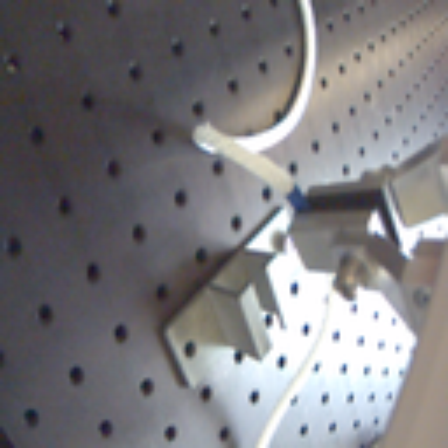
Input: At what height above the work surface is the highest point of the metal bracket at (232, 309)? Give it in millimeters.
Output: 29
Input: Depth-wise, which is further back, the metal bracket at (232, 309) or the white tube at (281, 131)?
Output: white tube
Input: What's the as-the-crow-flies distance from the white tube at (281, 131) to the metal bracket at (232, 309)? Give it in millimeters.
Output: 85
